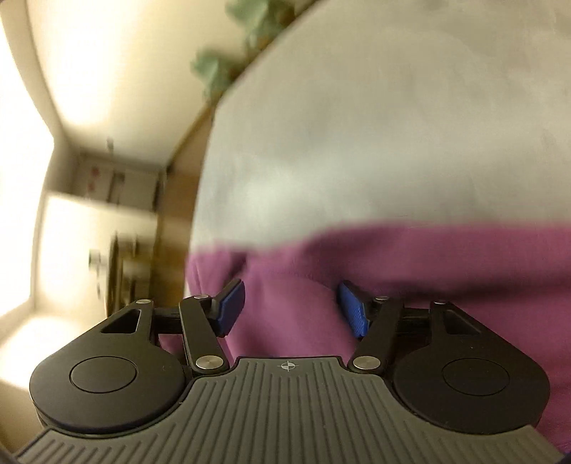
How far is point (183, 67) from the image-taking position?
1962 millimetres

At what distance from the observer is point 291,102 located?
23.2cm

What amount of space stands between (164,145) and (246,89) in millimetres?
3829

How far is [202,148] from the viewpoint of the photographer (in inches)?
105.18

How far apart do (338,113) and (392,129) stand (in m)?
0.05

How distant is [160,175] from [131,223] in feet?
3.76

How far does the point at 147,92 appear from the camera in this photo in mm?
2268

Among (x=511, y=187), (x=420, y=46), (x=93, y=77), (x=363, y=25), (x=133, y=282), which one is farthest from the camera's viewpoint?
(x=133, y=282)

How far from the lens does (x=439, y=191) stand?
0.347 feet

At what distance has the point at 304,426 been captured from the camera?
0.04m

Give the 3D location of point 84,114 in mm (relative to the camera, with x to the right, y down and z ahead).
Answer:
(-2810, -1546, 2500)

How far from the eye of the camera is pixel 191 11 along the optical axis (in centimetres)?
130.8

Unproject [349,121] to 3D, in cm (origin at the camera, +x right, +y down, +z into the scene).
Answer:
(3.7, -7.0, 16.1)

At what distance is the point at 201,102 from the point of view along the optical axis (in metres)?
2.52

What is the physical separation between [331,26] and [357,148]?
156 millimetres

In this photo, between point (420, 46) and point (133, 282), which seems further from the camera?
point (133, 282)

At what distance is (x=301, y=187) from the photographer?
19.4 cm

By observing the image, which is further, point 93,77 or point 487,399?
point 93,77

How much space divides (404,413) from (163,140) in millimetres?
4048

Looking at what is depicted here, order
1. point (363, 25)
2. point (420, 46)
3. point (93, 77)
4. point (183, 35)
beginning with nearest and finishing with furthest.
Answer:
point (420, 46) < point (363, 25) < point (183, 35) < point (93, 77)

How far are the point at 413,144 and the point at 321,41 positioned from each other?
0.17 m

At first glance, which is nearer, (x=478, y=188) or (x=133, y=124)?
(x=478, y=188)

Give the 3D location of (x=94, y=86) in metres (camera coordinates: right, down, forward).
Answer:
(-2.207, -1.582, 2.001)
